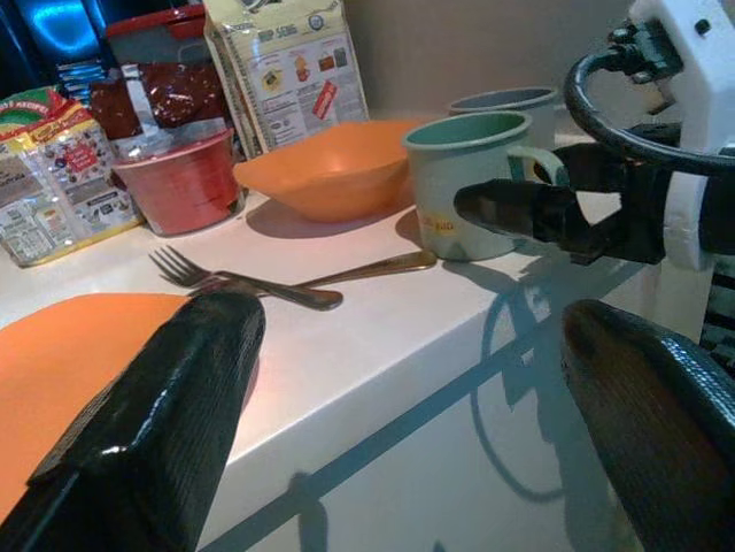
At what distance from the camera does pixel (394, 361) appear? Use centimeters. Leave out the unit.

24.1

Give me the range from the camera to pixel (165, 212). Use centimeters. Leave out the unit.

47.3

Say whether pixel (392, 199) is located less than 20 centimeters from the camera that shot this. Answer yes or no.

No.

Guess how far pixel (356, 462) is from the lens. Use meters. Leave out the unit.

0.271

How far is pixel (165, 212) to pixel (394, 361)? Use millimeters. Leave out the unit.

339

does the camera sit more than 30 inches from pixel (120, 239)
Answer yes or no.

No.

